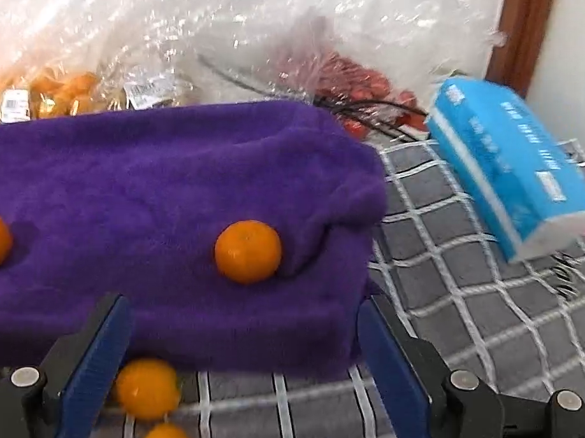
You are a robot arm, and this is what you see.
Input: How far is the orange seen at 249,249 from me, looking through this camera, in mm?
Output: Approx. 232 mm.
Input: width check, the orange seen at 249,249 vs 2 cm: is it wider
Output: Yes.
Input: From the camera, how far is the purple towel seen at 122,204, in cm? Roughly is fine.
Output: Approx. 30 cm.
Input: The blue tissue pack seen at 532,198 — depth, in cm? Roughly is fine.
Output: Approx. 21 cm.
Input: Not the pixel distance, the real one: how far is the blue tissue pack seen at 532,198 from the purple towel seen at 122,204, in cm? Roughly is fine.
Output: Approx. 30 cm.
